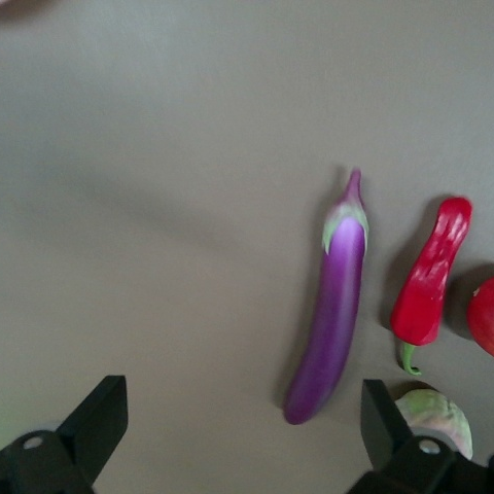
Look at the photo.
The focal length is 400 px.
[request] Approach-axis distance from fingertips to the red chili pepper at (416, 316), please. In m, please.
[reply] About 0.186 meters along the axis.
[request] Looking at the gripper, is the purple eggplant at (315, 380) off to its left or its right?
[reply] Looks like right.
[request] Side offset from my fingertips to the red chili pepper? In m, please.
[reply] That's 0.139 meters to the right.
[request] How much reach is still needed along the approach axis to get level with the purple eggplant? In m, please.
[reply] Still 0.196 meters.
